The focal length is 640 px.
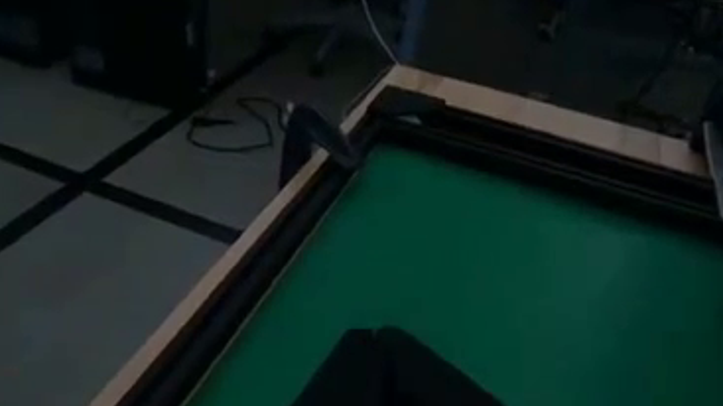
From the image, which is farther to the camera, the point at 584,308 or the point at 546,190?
the point at 546,190

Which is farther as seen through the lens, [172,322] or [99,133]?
[99,133]

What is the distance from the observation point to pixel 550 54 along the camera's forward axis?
9.826ft

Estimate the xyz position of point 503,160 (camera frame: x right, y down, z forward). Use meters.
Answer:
(0.119, -0.035, 0.558)

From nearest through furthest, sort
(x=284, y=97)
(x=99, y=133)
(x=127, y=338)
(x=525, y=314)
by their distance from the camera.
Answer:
(x=525, y=314) < (x=127, y=338) < (x=99, y=133) < (x=284, y=97)

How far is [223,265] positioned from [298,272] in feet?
0.165

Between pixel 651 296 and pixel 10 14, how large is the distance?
2.585 meters

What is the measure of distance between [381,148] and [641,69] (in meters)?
2.770

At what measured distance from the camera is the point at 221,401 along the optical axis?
32.8 cm

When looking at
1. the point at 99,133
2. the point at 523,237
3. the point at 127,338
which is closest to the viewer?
the point at 523,237

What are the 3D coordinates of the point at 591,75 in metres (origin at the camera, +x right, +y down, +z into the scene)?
(0.978, -0.538, 2.863)

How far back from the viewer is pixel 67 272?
154.0 cm

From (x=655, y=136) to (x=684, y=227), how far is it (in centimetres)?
14.9

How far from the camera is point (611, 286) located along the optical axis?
456mm

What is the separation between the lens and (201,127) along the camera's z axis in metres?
2.227

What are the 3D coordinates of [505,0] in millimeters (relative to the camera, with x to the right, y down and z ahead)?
(757, -1071, 3563)

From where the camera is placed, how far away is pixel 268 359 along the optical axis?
0.356 m

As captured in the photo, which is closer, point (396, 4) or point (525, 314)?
point (525, 314)

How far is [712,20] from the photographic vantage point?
3249 millimetres

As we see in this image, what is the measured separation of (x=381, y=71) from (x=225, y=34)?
2.487 feet

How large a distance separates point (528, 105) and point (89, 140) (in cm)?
174.1

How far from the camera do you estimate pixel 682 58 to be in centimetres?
319.3

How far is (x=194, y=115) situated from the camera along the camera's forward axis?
7.499 feet
